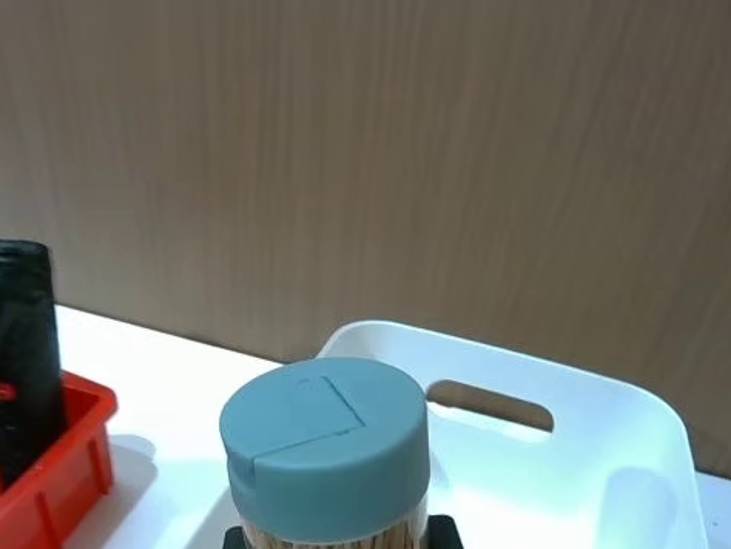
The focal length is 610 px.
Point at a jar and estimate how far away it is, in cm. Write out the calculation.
Location: (324, 437)
Opposite edges: (242, 519), (426, 509)
Size in pixels = √((426 − 242)² + (519 − 509)²) = 184 px
Actual size ≈ 4.0 cm
Depth = focal length × actual size / size in pixels = 610 × 4.0 / 184 = 13.3 cm
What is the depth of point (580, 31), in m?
0.325
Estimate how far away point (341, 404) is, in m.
0.134
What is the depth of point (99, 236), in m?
0.513
